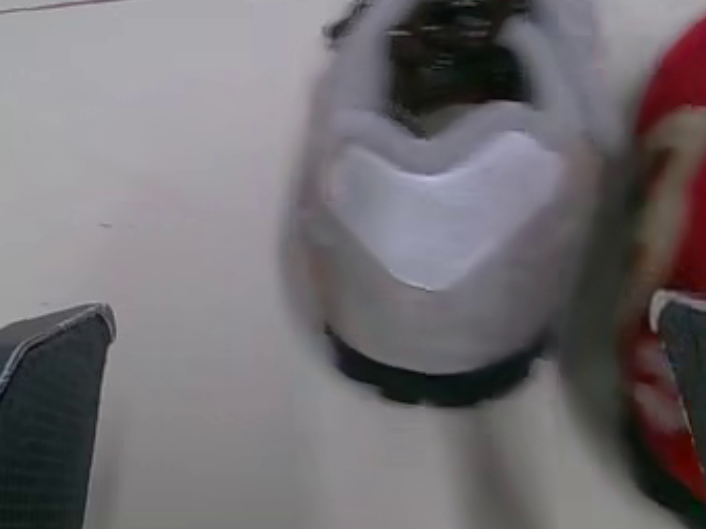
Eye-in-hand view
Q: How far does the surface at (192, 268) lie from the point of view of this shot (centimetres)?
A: roughly 19.7 cm
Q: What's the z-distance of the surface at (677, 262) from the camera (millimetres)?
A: roughly 141 mm
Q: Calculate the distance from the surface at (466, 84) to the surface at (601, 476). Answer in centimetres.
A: roughly 8.1 cm
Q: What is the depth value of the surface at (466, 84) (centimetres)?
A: roughly 16.1 cm
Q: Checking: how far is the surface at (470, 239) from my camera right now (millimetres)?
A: roughly 147 mm
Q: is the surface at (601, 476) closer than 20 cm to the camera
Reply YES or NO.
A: YES
